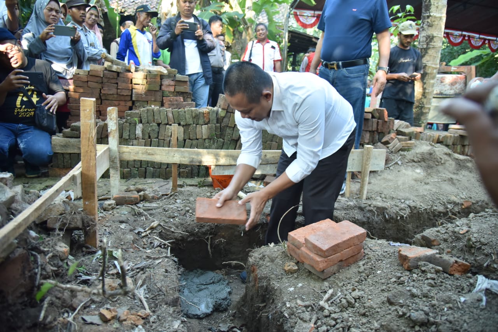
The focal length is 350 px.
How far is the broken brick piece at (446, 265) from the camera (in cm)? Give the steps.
Endpoints: (430, 257), (467, 271)
Actual size ≈ 25.7 cm
Size in pixels = √((467 − 430)² + (271 − 257)²) = 40 px
Distance = focal length × actual size / size in pixels = 350 × 25.7 / 40 = 224.9 cm
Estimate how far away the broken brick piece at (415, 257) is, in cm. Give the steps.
Endpoints: (398, 252), (438, 252)
Actual size ≈ 27.2 cm
Size in pixels = 438 − 398 = 40 px
Distance = focal length × actual size / size in pixels = 350 × 27.2 / 40 = 238.0 cm
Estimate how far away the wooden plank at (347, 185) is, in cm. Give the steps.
Endpoints: (349, 171), (346, 197)
Actual size ≈ 33.5 cm
Size in pixels = √((349 − 346)² + (197 − 171)²) = 26 px
Distance = focal length × actual size / size in pixels = 350 × 33.5 / 26 = 451.0 cm
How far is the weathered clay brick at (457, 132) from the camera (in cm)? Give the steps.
Endpoints: (447, 131), (466, 133)
Actual size ≈ 34.8 cm
Size in pixels = √((466 − 447)² + (133 − 131)²) = 19 px
Distance = focal length × actual size / size in pixels = 350 × 34.8 / 19 = 641.1 cm
